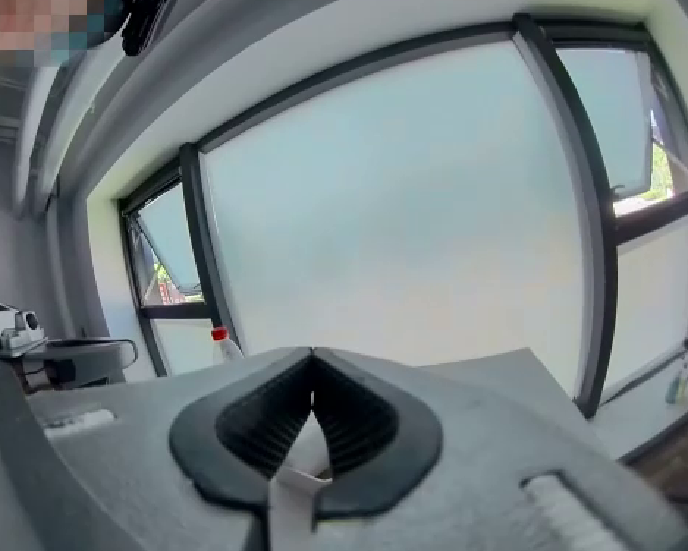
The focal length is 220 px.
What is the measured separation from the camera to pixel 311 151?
2.675ft

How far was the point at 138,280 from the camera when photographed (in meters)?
1.223

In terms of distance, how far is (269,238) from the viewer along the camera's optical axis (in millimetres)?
953

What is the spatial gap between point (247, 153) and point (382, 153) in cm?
63.5

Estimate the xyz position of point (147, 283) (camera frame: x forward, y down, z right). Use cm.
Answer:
(128.8, 11.8, -143.5)

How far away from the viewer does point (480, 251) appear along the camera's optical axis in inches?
29.74

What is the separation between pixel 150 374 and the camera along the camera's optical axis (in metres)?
1.252

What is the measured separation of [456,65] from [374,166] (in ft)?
1.780

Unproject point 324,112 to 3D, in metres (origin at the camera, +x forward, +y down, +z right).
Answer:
(0.760, -0.670, -0.064)

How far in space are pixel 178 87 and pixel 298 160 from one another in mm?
583

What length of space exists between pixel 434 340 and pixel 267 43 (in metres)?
1.216

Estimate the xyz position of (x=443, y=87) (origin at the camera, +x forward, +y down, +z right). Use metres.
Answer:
(0.633, -0.687, 0.406)

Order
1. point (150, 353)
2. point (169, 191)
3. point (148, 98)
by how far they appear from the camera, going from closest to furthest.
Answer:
point (148, 98), point (169, 191), point (150, 353)

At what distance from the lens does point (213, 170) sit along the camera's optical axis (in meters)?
0.951

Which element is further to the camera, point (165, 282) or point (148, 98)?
point (165, 282)

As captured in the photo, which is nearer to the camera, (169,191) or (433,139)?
(433,139)

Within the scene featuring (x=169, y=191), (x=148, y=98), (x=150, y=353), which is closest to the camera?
(x=148, y=98)

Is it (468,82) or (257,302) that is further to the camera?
(257,302)

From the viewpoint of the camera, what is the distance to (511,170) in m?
0.657

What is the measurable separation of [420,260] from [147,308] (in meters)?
1.690

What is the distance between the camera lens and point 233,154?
2.958ft

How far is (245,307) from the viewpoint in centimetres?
107.7

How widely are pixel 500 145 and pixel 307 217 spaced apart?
0.800 meters
